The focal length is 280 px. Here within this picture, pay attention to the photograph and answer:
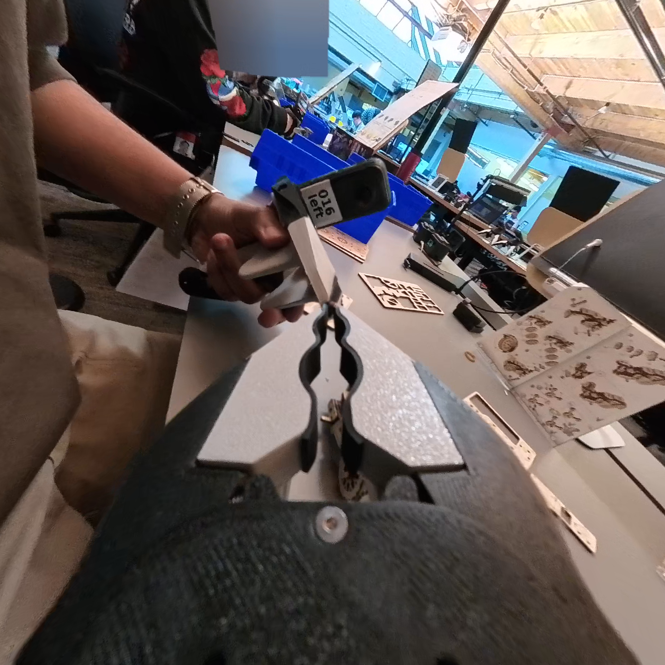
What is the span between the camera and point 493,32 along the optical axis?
4.711m

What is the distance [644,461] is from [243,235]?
0.691 m

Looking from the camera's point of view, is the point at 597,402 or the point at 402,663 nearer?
the point at 402,663

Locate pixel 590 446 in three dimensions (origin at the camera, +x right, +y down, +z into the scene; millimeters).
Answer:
(369, 163, 399)

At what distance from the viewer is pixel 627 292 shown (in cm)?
38.8

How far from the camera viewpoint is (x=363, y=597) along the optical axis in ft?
0.137

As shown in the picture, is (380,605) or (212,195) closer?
(380,605)

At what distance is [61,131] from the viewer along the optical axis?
23.6 cm

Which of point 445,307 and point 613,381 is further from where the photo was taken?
point 445,307

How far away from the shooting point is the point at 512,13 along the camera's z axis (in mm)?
4362

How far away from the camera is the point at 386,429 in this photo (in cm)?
7.1

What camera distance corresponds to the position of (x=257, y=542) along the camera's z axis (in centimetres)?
4.8

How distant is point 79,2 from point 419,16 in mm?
6525

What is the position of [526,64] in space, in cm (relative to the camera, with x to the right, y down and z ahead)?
(338.7, -466.7, 486.7)

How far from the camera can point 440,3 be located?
4668mm

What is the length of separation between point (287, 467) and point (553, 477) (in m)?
0.374

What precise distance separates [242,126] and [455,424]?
113.6 centimetres
